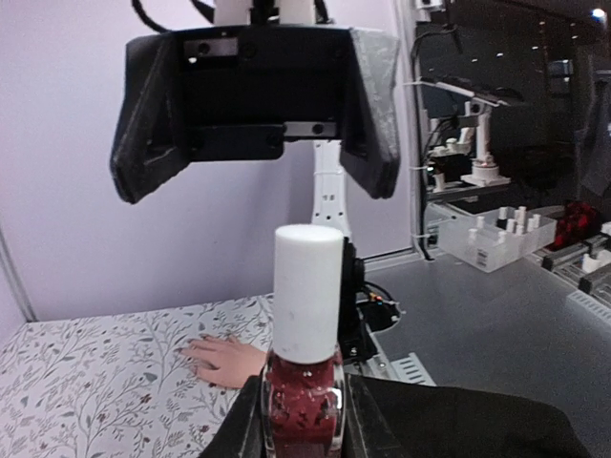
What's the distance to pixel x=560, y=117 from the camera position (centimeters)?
309.7 cm
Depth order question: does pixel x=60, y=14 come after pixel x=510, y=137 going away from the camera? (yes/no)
No
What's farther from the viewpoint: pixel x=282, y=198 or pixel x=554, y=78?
Pixel x=554, y=78
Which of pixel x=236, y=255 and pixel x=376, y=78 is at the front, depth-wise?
Pixel x=376, y=78
